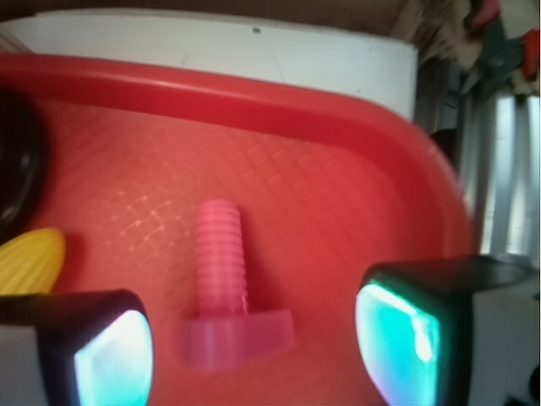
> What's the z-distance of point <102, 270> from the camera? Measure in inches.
4.8
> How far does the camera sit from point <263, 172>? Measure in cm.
12.6
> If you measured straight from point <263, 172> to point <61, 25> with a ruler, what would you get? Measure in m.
0.140
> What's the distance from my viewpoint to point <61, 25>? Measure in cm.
14.0
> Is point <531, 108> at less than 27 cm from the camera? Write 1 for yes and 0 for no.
1
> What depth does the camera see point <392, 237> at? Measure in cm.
12.0
